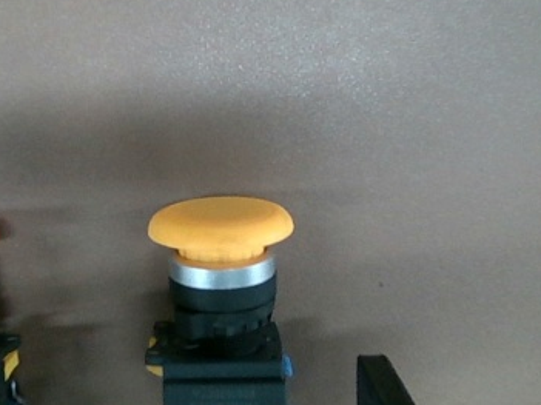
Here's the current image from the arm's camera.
What's the camera depth reading for point (458,157)? 18.8 centimeters
Work out how far point (318,5) is from the camera's viewpoint. 17.6 centimeters
How far into the scene is point (87,293), counting from the camera? 18.4 centimeters
Need depth of point (500,220) from the camera. 19.3 centimeters
Estimate the distance from the camera to point (475,66). 18.4 centimeters
Give me the range from the camera to point (537,362). 20.1 centimeters
Is point (514,291) at less than 8 centimeters from the camera? (Y/N) N
How much is the distance from point (458,157) to point (514,291)? 4.7 centimeters
